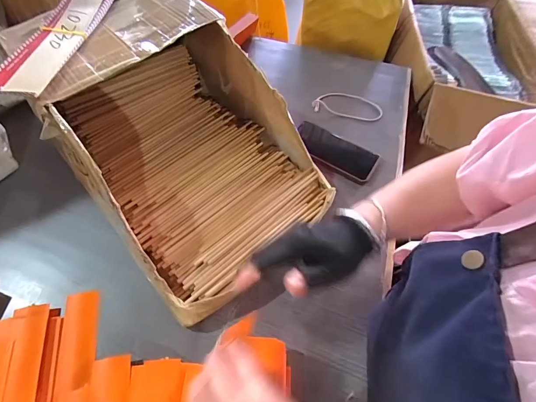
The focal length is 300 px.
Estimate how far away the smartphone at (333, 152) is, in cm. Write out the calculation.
Edges: (297, 129), (374, 168)
Real size across the view ≈ 16.6 cm
Size in the image = √((374 - 297)² + (168 - 129)²) = 86 px
Depth = focal length · real size / size in the image = 300 · 16.6 / 86 = 57.9 cm
